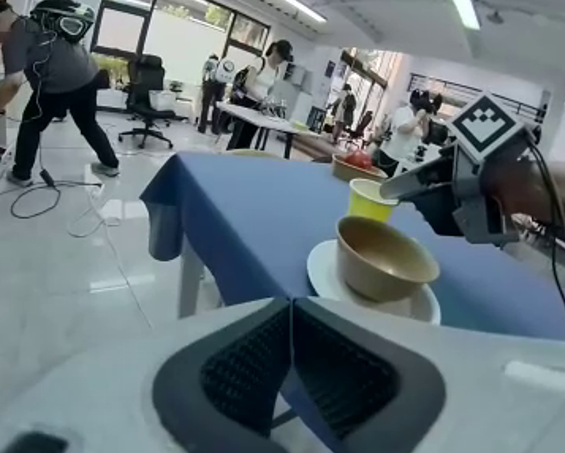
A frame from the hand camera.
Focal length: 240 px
- The tan bowl at (385, 255) from the point at (124, 246), distance, in inches? Roughly is fine. Just the number.
= 55
- The point at (257, 76) from the white plate at (320, 276), distance, in inches? Roughly is fine. Just the number.
= 88
- The point at (102, 235) from the point at (197, 292), distance, in inches? Roughly is fine. Just the number.
= 41
- The point at (377, 225) from the point at (280, 7), distance, in inches? Roughly is fine. Just the number.
= 222
